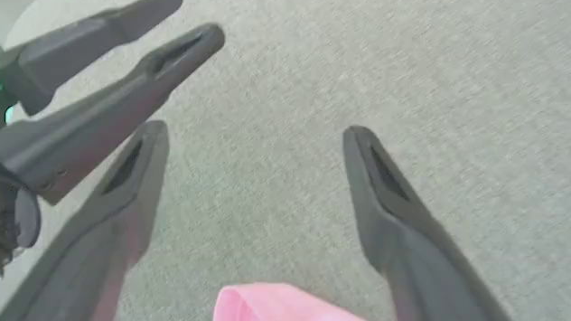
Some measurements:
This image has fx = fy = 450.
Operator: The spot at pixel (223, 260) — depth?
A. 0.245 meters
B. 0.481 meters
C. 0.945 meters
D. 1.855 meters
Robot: A
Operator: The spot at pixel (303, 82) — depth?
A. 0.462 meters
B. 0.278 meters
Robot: B
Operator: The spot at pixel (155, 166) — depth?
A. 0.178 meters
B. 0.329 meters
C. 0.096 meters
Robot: C
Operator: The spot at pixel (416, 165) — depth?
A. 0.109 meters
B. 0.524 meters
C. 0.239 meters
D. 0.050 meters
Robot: C
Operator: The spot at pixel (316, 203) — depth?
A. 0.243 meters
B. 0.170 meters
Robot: A
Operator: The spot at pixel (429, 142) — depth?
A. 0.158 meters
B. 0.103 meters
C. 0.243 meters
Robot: C
